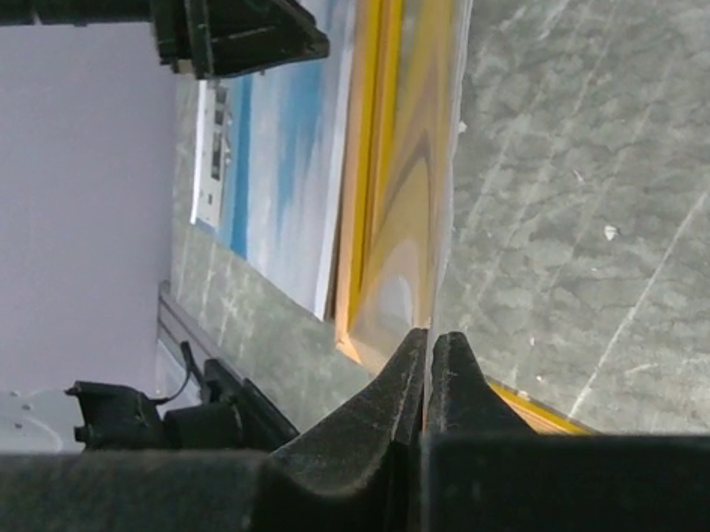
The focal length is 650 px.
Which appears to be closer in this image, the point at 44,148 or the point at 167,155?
the point at 44,148

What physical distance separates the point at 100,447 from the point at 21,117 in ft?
1.260

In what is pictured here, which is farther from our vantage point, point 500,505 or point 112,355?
point 112,355

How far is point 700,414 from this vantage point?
225mm

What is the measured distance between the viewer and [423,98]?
370 millimetres

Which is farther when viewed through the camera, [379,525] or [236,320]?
[236,320]

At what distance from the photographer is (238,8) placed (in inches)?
14.89

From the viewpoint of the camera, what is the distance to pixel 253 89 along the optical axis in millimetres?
570

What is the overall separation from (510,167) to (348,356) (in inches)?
7.90

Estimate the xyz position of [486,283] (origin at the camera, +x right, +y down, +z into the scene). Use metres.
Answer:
(0.068, 0.009, 0.328)

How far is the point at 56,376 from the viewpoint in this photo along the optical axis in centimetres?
82.7

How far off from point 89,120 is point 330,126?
1.331 feet

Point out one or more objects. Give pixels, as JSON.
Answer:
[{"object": "clear pane", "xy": [453, 131]}]

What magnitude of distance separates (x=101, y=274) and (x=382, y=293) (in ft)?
1.662

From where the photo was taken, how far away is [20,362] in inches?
31.57

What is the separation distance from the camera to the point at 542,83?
288 millimetres

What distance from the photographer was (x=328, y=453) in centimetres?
7.9

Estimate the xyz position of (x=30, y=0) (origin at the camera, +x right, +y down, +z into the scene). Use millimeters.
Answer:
(-157, -131, 349)
